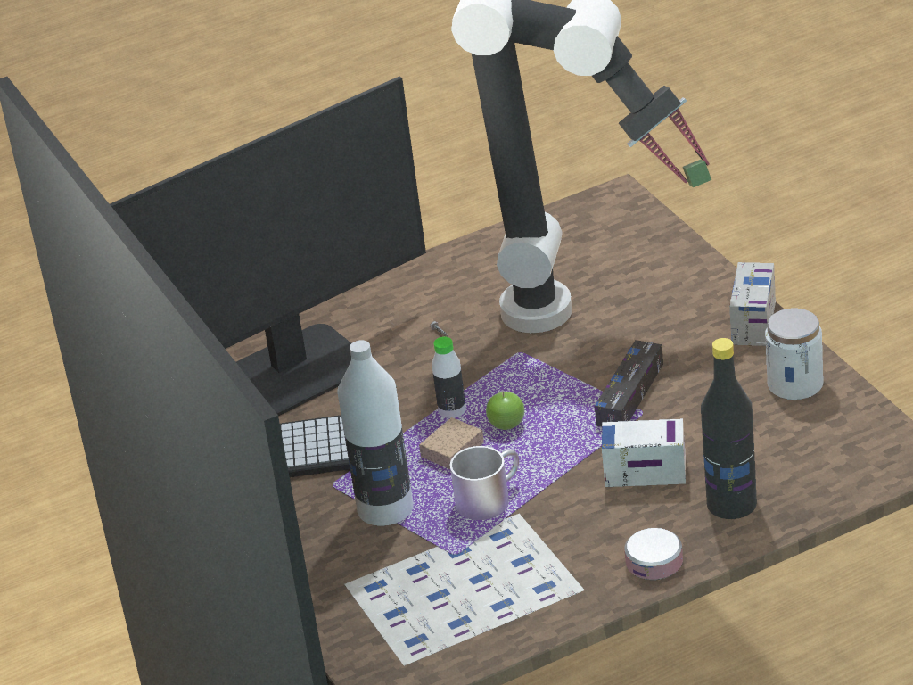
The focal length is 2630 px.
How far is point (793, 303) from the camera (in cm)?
593.6
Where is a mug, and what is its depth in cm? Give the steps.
Pixel: (481, 481)
Edges: (485, 446), (485, 519)
Size in pixels = 519 − 446 = 73 px
Actual size ≈ 11.4 cm
Distance = focal length × actual size / size in pixels = 2630 × 11.4 / 73 = 410.7 cm
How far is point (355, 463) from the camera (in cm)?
398.9
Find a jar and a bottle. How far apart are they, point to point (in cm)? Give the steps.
Jar: at (793, 354), depth ≈ 413.1 cm
Bottle: at (374, 440), depth ≈ 394.7 cm
Difference in the image plane ≈ 66.4 cm
Depth difference = 413.1 − 394.7 = 18.4 cm
Straight-line distance = √(difference in the image plane² + depth difference²) = √(66.4² + 18.4²) = 68.9 cm
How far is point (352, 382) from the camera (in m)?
3.909
